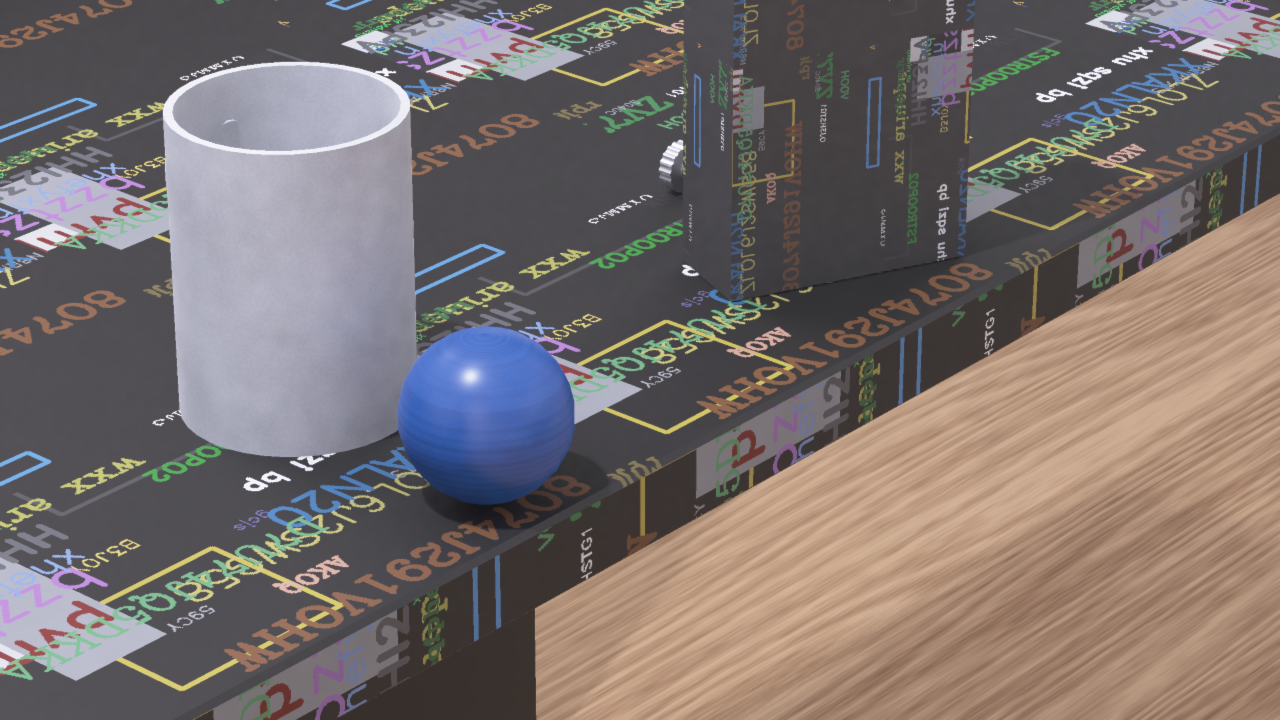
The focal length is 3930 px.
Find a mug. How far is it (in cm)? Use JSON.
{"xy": [291, 256], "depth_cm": 125.9}
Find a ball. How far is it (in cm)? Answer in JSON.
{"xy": [486, 415], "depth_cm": 122.6}
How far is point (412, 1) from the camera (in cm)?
167.3
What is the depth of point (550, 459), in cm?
124.1
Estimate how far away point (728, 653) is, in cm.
264.3
